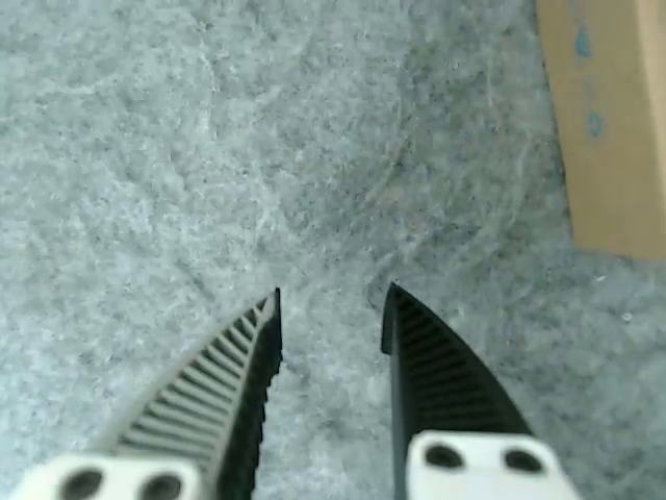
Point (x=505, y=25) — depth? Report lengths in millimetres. About 148 millimetres
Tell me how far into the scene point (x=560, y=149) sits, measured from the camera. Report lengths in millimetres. About 151 millimetres
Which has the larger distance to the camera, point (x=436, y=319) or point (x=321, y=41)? Point (x=321, y=41)
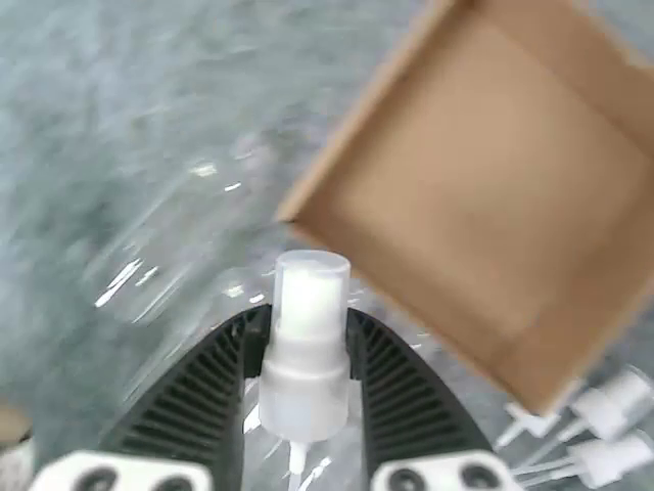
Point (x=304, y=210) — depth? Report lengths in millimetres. About 262 millimetres
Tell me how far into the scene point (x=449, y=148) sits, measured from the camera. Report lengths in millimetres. About 258 millimetres
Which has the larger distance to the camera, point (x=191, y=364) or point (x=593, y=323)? Point (x=593, y=323)
